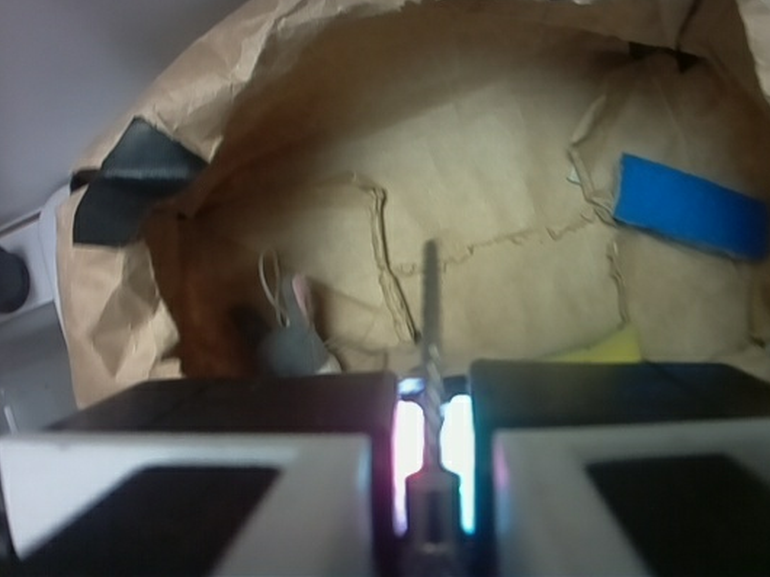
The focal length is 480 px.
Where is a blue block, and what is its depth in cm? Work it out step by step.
Pixel: (667, 202)
Edges: (620, 187), (767, 234)
Size in the image = √((767 - 620)² + (234 - 187)²) = 154 px
Actual size ≈ 6.7 cm
Distance = focal length × actual size / size in the image = 480 × 6.7 / 154 = 20.9 cm
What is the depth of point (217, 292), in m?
0.231
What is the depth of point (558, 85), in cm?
23.1
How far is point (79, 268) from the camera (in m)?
0.124
